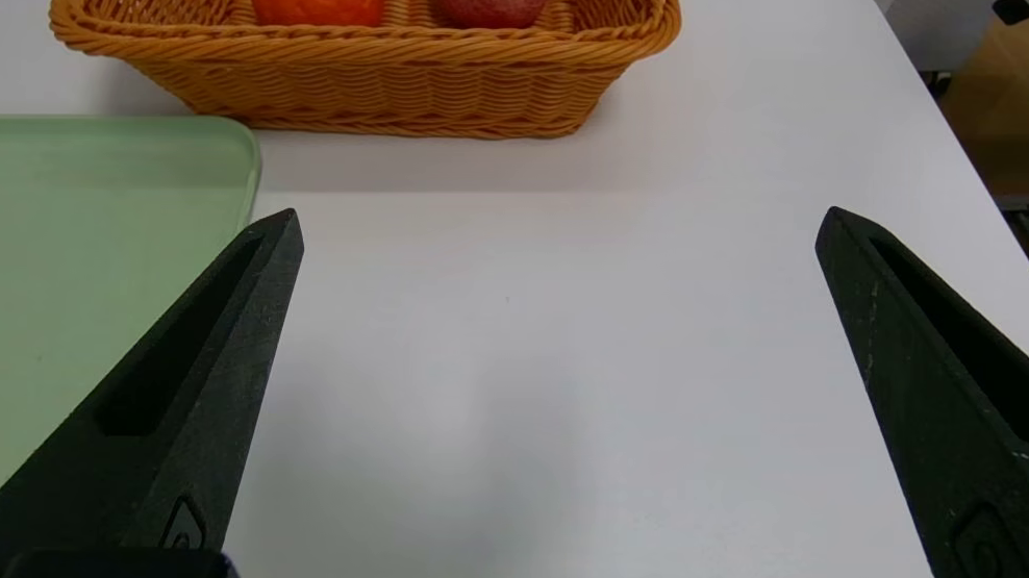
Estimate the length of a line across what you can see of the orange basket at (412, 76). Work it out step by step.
Physical size ≈ 29.2 cm
Edge pixels: (50, 9), (678, 9)
Size in pixels = 678 - 50 = 628 px
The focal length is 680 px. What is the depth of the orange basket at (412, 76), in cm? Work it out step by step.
Distance = focal length · physical size / size in pixels = 680 · 29.2 / 628 = 31.6 cm
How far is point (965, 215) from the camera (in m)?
0.374
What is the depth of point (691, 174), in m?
0.384
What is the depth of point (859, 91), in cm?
43.5
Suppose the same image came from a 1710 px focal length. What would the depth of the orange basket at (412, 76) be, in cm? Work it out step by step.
Distance = focal length · physical size / size in pixels = 1710 · 29.2 / 628 = 79.5 cm
